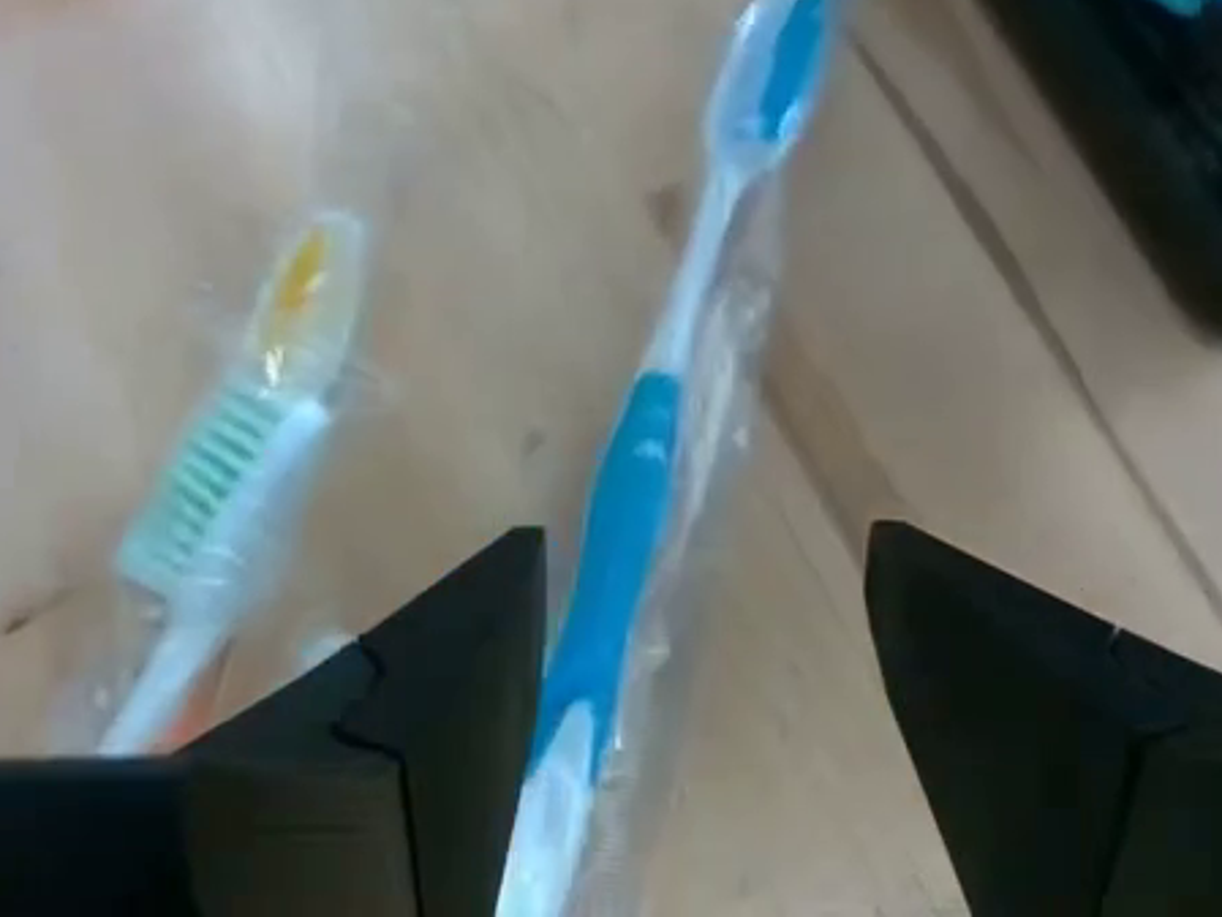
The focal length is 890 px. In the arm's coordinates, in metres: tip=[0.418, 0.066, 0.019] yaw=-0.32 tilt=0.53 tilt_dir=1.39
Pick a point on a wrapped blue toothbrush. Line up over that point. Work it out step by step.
Wrapped blue toothbrush: at (646, 480)
Where the gripper would land: (723, 568)
Error right in the picture ≈ -0.010 m
Error up in the picture ≈ 0.012 m
Picture right, in the arm's axes = (cos(yaw), sin(yaw)) = (cos(-0.32), sin(-0.32)) = (0.949, -0.315)
Picture up, in the arm's axes = (-sin(yaw), cos(yaw)) = (0.315, 0.949)
Move = error right × picture right + error up × picture up = -0.010 × (0.949, -0.315) + 0.012 × (0.315, 0.949) = (-0.006, 0.015) m
New position = tip + move = (0.418, 0.066) + (-0.006, 0.015) = (0.412, 0.081) m
Length of the move = √((-0.006)² + 0.015²) = 0.016 m
Lined up already (within 0.02 m)? 0.016 < 0.02, so yes
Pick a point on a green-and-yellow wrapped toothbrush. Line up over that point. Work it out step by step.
Green-and-yellow wrapped toothbrush: at (227, 480)
Where the gripper would land: (723, 568)
Error right in the picture ≈ -0.075 m
Error up in the picture ≈ 0.013 m
Picture right, in the arm's axes = (cos(yaw), sin(yaw)) = (cos(-0.32), sin(-0.32)) = (0.949, -0.315)
Picture up, in the arm's axes = (-sin(yaw), cos(yaw)) = (0.315, 0.949)
Move = error right × picture right + error up × picture up = -0.075 × (0.949, -0.315) + 0.013 × (0.315, 0.949) = (-0.067, 0.036) m
New position = tip + move = (0.418, 0.066) + (-0.067, 0.036) = (0.351, 0.102) m
Length of the move = √((-0.067)² + 0.036²) = 0.076 m
Lined up already (within 0.02 m)? 0.076 ≥ 0.02, so no
